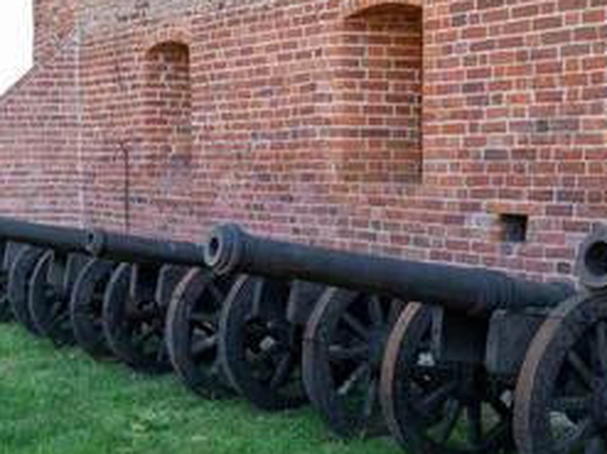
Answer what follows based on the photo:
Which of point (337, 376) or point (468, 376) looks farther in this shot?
point (337, 376)

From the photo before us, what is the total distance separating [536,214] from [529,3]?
1176 mm

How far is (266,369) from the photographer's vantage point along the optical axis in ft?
22.3

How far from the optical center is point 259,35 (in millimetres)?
9018

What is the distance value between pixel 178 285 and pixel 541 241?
2283 millimetres

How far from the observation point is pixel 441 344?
4.91 m

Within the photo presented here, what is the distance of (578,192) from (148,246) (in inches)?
102

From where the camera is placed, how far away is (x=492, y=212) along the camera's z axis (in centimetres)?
661

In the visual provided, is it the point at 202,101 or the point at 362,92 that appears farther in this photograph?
the point at 202,101

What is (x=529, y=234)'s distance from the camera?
6365 mm

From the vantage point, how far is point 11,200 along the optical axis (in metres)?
13.0

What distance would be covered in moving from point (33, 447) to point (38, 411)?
917 millimetres

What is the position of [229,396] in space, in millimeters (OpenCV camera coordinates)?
(-436, 1020, 6949)

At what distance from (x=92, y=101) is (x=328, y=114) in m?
4.50

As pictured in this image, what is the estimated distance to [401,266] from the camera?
4.60 meters

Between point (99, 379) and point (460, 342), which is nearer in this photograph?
point (460, 342)

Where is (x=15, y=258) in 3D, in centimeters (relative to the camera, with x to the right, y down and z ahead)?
(-238, 27, 992)

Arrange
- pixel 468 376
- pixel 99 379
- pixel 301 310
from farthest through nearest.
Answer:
pixel 99 379 → pixel 301 310 → pixel 468 376

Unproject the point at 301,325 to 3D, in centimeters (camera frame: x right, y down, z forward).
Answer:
(-1, 54, 632)

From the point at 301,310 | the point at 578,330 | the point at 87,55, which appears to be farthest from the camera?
the point at 87,55

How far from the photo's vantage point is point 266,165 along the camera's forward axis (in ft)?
29.4

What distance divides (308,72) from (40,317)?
280cm

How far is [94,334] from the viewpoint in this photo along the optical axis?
837cm
